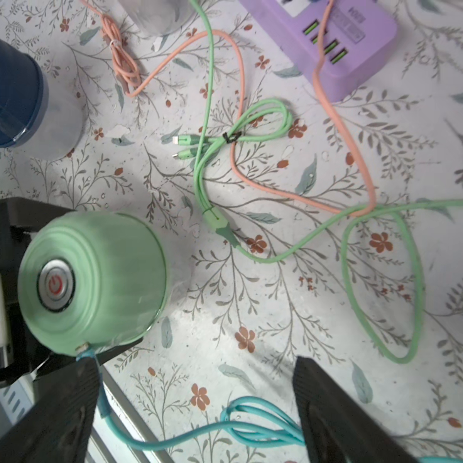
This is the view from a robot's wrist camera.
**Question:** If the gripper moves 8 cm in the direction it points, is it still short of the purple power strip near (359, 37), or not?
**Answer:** yes

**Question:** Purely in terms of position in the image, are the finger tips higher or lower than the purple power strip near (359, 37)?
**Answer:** lower

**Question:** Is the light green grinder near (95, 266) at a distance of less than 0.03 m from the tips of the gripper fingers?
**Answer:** no

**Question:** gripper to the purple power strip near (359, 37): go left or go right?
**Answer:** right

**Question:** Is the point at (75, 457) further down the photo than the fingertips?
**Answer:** yes

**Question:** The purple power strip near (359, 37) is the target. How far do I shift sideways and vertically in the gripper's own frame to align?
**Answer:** right by 11.2 cm, up by 11.7 cm

